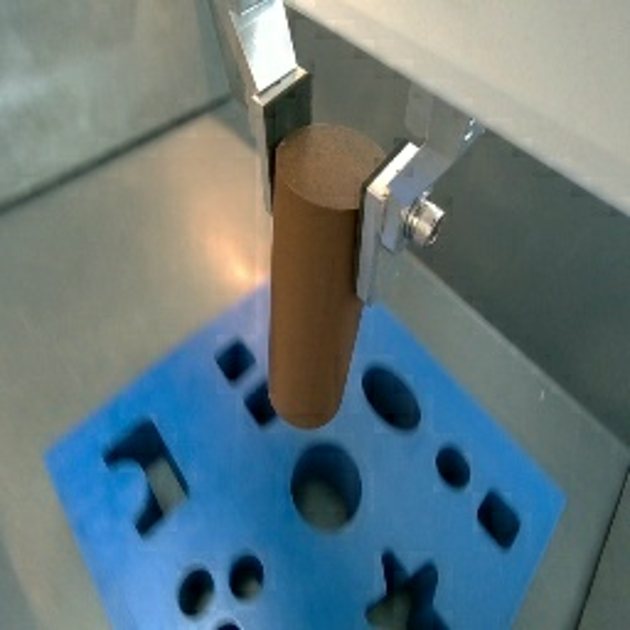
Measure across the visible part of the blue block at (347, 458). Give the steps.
True size ≈ 30.2 cm
Endpoints: (47, 458), (527, 458)
Size in pixels = 527 - 47 = 480 px
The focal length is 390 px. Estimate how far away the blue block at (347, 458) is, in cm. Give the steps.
Distance = focal length × true size / size in pixels = 390 × 30.2 / 480 = 24.5 cm
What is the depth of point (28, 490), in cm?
26.5
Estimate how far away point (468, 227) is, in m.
0.363
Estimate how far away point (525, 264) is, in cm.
33.7
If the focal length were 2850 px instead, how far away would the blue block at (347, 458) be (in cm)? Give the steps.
Distance = focal length × true size / size in pixels = 2850 × 30.2 / 480 = 179.3 cm
